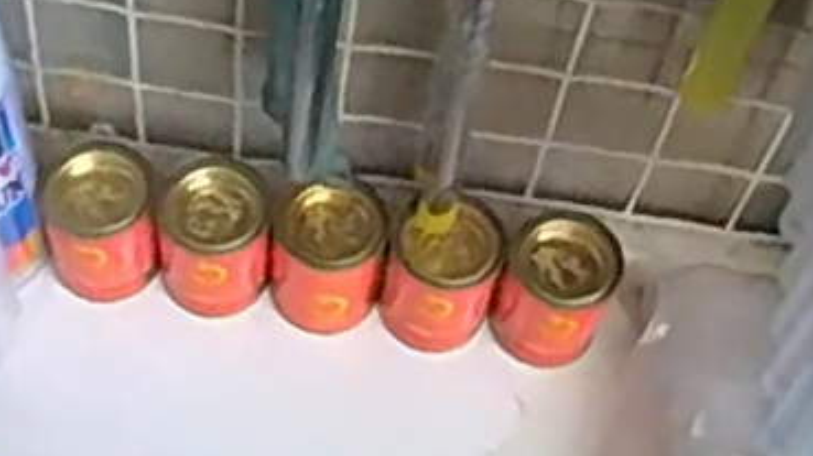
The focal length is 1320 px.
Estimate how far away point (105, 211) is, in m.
0.629
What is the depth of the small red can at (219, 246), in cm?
65.3
